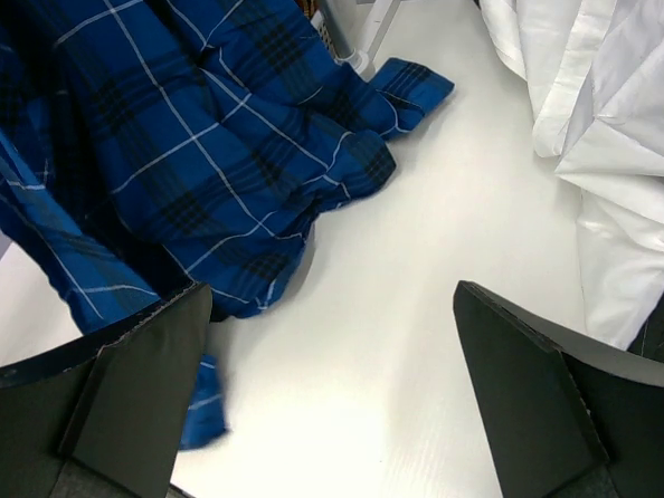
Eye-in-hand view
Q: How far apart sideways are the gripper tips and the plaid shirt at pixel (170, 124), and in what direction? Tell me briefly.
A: Roughly 15cm left.
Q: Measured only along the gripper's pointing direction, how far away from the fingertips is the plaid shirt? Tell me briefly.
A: Roughly 25cm ahead of the tips.
